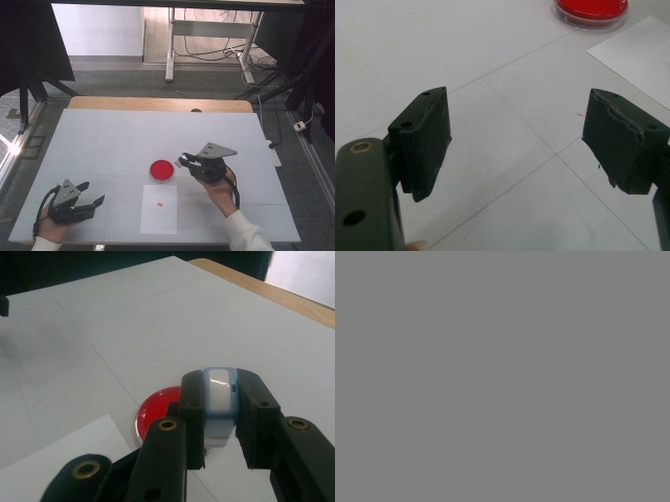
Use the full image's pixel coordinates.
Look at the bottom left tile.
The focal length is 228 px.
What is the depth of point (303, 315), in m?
0.372
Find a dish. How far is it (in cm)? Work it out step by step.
Pixel: (154, 410)
Opposite edges: (136, 428), (175, 386)
Apparent size = sqrt((175 - 136)^2 + (428 - 386)^2) = 57 px
Physical size: about 5.8 cm
Depth = focal length * physical size / apparent size = 228 * 5.8 / 57 = 23.2 cm
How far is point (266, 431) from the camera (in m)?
0.075
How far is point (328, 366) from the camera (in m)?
0.285
